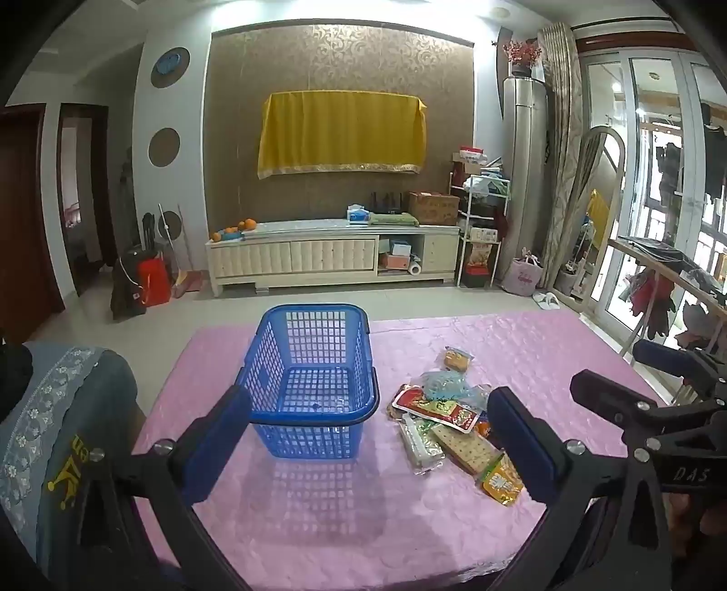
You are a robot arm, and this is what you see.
[request] How far from the camera would you say pixel (498,497) is in metres?
[reply] It's 0.28 m away.
[request] How far is pixel (400,301) from me, looking through this camera in metres?
[reply] The depth is 1.73 m.
[request] What depth would a depth sensor at the camera report for pixel (191,412) in metres?
[reply] 0.40 m, roughly.
[request] What distance separates pixel (381,332) from the camera in metres?
[reply] It's about 0.66 m away.
[request] Where along the depth axis is pixel (230,289), counting from the camera in metres?
[reply] Looks like 1.81 m.
